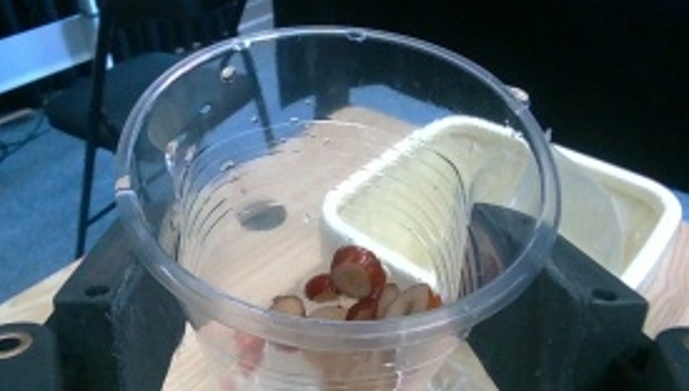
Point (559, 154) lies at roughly thirty-seven centimetres from the camera.
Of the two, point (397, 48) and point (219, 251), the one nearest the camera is point (397, 48).
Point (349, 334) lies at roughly seven centimetres from the camera.
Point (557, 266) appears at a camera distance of eight centimetres.
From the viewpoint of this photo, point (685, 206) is one hundred thirty-nine centimetres away.
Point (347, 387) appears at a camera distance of eight centimetres.
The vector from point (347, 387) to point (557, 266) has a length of four centimetres.
